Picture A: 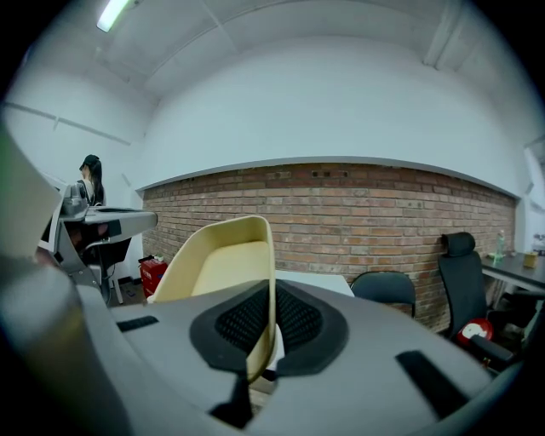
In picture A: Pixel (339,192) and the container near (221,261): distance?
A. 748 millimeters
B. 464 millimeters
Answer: A
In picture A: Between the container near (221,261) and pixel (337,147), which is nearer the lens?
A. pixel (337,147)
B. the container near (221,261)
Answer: B
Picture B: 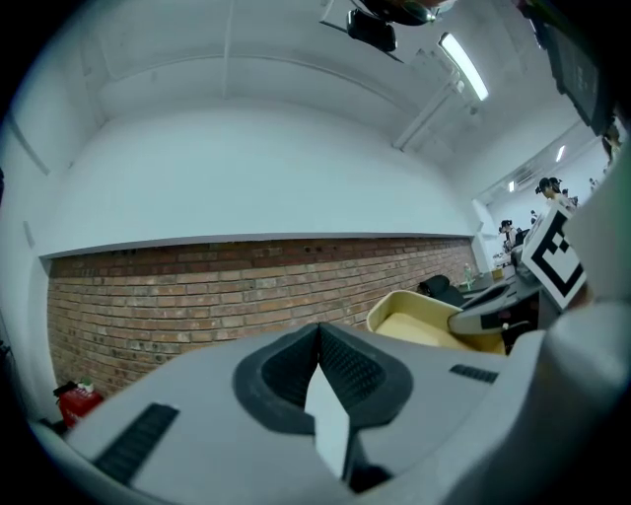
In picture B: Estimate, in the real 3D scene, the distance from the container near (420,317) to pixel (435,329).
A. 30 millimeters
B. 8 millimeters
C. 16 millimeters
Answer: A
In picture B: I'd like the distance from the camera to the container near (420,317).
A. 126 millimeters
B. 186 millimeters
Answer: B
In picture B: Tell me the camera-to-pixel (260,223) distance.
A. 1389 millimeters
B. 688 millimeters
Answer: B
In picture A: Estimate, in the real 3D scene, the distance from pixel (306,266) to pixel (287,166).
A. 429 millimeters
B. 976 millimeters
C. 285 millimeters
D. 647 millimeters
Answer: D
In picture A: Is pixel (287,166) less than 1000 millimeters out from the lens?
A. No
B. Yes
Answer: B
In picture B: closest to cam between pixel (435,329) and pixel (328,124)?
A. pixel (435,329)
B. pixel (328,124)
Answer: A
